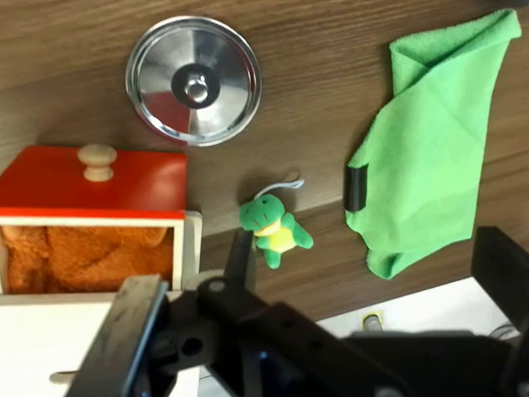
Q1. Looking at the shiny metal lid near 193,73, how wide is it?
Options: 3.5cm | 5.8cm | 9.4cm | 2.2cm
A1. 9.4cm

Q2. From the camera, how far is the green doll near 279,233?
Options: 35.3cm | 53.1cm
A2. 35.3cm

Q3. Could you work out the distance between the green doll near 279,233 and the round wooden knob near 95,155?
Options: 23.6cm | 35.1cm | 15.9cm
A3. 15.9cm

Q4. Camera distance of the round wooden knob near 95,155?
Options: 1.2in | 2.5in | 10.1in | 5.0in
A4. 10.1in

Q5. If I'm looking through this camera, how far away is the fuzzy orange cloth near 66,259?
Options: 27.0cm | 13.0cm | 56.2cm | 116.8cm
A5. 27.0cm

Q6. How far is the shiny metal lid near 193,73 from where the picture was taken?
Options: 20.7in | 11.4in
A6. 11.4in

